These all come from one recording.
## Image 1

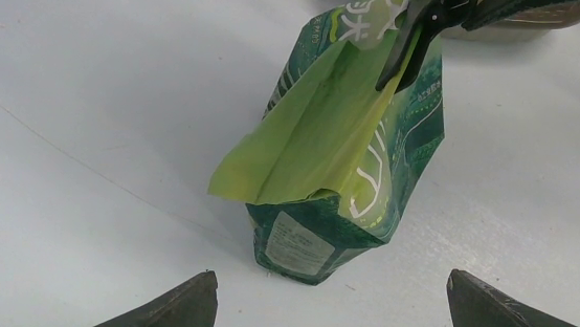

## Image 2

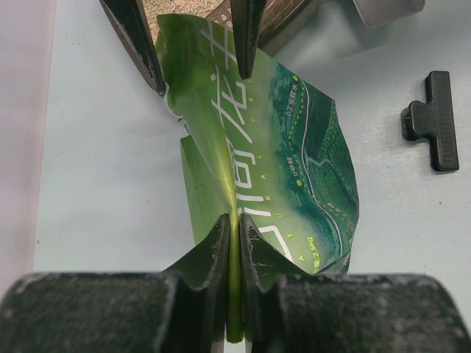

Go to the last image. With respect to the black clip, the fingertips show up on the left side of the frame.
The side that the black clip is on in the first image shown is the right.
